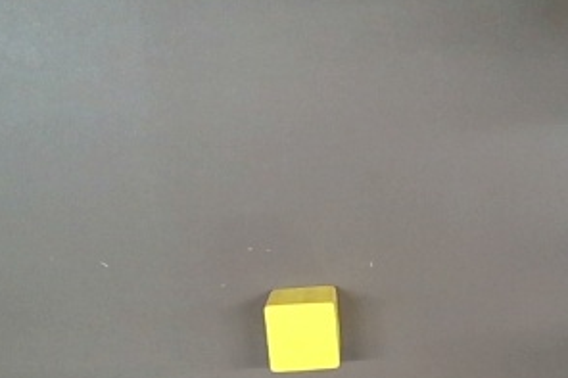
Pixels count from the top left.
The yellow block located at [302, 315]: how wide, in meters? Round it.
0.05 meters
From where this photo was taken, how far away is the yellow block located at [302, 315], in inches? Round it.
20 inches
